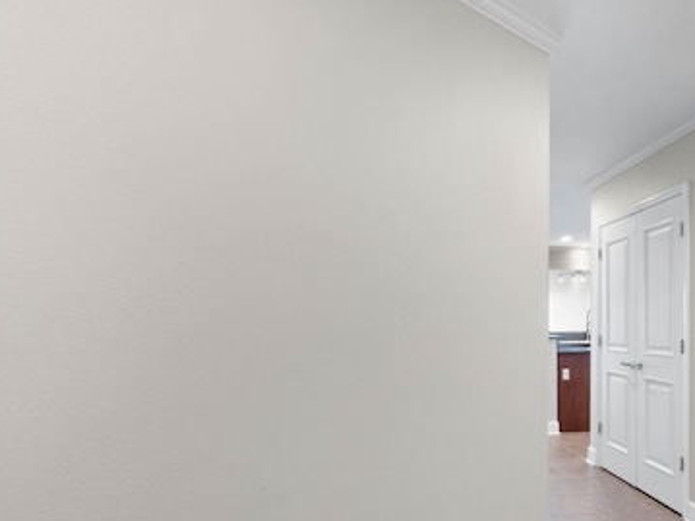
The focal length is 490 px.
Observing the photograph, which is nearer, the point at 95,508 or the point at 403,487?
the point at 95,508

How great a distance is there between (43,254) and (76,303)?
4.4 inches

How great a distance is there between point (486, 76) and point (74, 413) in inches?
69.1

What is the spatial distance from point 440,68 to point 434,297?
83 cm

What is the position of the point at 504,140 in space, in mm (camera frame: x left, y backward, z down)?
(-658, -2004, -487)

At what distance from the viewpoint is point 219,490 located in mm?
1275

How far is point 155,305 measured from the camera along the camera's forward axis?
126 centimetres

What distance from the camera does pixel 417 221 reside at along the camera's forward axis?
5.64ft

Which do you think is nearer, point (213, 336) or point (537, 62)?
point (213, 336)

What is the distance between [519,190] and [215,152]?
124 centimetres

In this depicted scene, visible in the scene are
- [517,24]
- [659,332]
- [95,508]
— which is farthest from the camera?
[659,332]

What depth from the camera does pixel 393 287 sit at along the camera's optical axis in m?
1.64

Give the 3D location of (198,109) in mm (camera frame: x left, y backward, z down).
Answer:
(344, -1368, -361)

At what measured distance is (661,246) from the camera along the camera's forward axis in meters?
3.15

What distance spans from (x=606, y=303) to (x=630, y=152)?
1229 millimetres

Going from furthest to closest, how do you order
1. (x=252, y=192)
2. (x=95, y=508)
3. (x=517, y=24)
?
(x=517, y=24) → (x=252, y=192) → (x=95, y=508)

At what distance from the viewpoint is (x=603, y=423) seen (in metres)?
3.80

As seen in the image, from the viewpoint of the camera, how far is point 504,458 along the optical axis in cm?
186

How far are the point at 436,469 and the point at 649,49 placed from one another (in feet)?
7.02

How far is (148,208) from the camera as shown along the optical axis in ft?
4.19

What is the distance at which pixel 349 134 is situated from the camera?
160 cm

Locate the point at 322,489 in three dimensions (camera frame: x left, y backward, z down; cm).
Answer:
(6, -142, 68)

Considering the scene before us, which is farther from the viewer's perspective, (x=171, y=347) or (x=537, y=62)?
(x=537, y=62)
